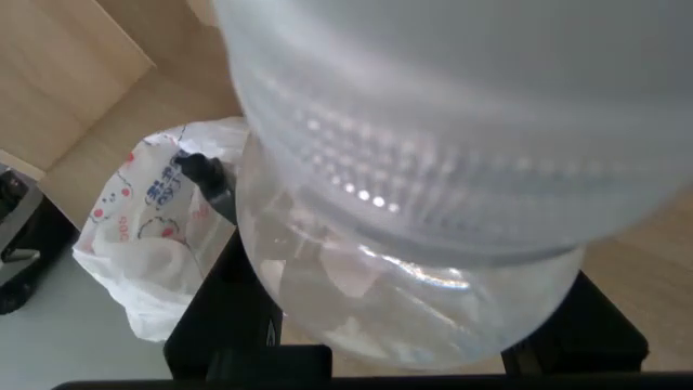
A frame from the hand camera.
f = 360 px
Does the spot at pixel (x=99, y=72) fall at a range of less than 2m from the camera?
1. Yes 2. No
1
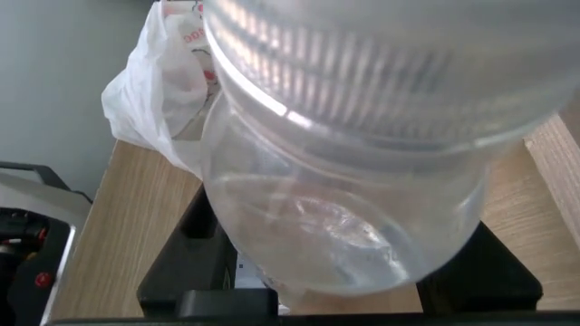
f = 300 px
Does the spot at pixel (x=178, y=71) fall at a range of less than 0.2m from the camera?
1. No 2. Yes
1
